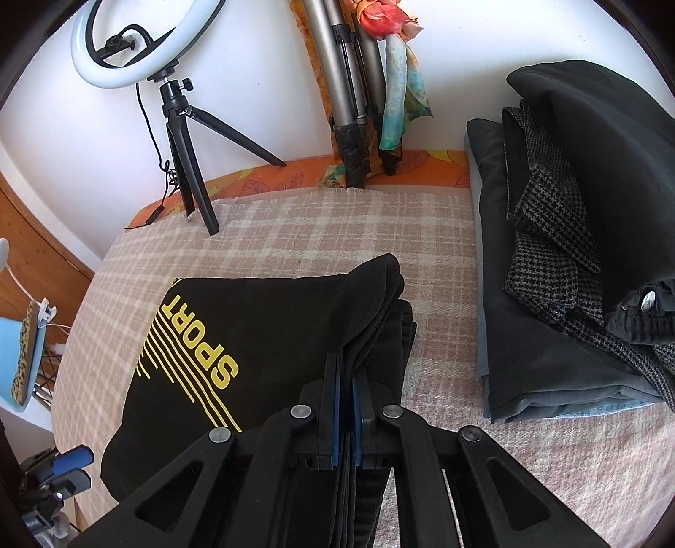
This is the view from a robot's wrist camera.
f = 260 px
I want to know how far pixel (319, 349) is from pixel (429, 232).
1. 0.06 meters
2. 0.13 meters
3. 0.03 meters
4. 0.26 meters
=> 2.
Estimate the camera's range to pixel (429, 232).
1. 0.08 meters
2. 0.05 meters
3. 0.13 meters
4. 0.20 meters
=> 4.
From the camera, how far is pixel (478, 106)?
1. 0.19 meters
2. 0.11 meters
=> 1.
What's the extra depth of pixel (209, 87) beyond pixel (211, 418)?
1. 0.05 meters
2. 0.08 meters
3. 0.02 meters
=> 2.
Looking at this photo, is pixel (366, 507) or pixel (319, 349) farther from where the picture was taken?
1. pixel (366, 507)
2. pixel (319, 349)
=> 2.
